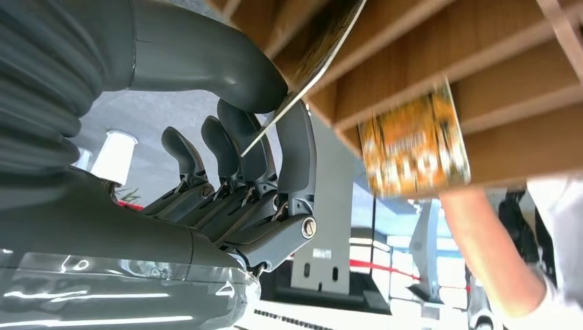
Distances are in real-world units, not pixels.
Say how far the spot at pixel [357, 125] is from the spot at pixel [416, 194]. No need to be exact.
approx 5 cm
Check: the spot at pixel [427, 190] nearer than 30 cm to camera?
Yep.
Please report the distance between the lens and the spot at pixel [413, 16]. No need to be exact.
Approximately 10 cm.
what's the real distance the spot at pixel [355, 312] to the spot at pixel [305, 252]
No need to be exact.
I'd say 26 cm.
